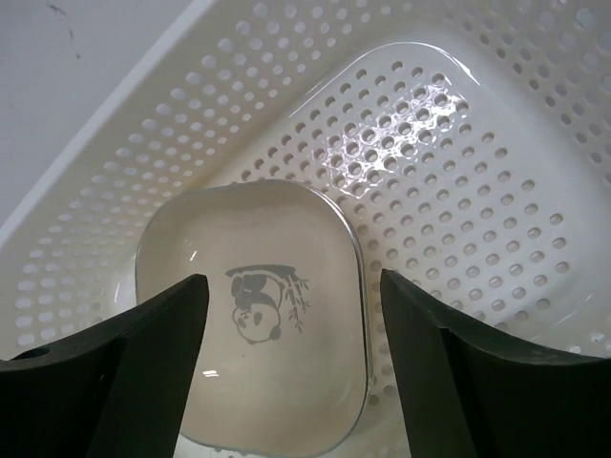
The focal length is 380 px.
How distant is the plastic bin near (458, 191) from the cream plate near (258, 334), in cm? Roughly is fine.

14 centimeters

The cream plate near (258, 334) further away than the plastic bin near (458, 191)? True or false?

true

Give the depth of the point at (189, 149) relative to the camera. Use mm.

223 millimeters

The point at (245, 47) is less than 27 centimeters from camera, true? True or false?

true

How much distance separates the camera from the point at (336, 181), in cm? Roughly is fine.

23 centimeters

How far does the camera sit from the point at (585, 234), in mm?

181 millimeters

